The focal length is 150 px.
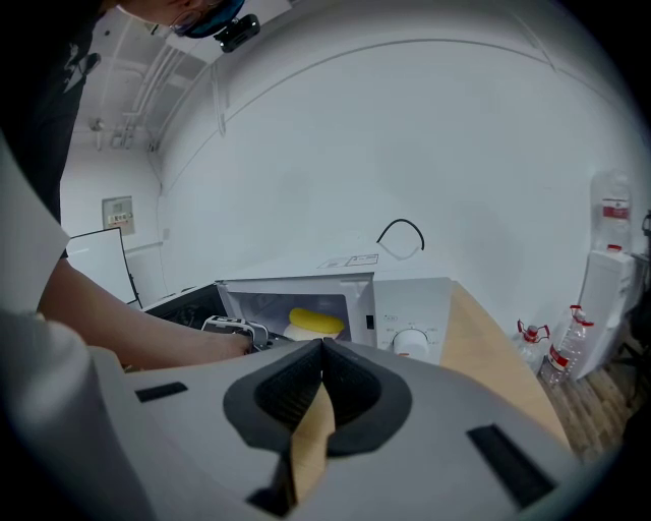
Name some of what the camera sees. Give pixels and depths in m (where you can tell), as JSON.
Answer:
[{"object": "corn", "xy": [314, 323]}, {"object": "control knob", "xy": [412, 340], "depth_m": 0.135}]

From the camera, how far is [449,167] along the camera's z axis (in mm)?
477

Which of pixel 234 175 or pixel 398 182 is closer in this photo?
pixel 398 182

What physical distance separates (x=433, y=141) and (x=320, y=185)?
0.549 m

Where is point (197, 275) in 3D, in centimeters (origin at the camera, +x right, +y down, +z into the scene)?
(-137.1, 16.3, 137.6)

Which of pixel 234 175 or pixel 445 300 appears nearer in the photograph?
pixel 445 300

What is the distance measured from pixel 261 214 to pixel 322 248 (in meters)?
0.437

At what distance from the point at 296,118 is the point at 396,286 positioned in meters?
0.964

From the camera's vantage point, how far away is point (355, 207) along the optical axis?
667 mm

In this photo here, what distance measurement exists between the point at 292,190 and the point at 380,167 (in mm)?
449

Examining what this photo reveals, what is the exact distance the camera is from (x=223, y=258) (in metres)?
1.110

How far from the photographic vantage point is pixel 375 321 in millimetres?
157

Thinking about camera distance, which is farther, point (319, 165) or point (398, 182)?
point (319, 165)

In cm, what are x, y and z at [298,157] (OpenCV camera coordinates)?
(-13.6, -53.2, 70.0)

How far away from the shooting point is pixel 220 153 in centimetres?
89.1

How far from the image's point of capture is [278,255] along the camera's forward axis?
35.04 inches

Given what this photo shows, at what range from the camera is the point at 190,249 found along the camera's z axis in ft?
4.350

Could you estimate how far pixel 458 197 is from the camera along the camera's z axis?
1.620 ft
